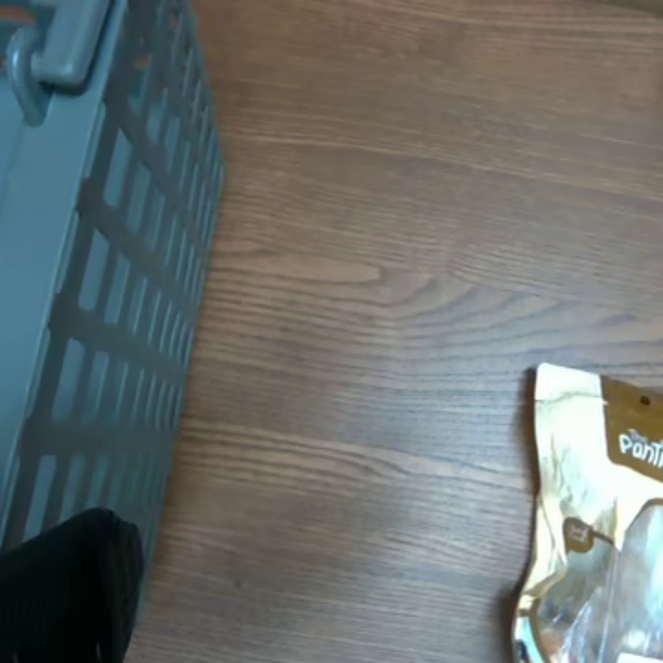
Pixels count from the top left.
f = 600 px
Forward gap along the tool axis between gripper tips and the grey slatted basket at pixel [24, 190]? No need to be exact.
9 cm
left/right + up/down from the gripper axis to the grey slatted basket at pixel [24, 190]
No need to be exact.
Left: 10 cm, up: 4 cm
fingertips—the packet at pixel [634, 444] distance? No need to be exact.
31 cm
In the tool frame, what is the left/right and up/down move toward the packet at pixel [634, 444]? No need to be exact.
Right: 14 cm, down: 16 cm
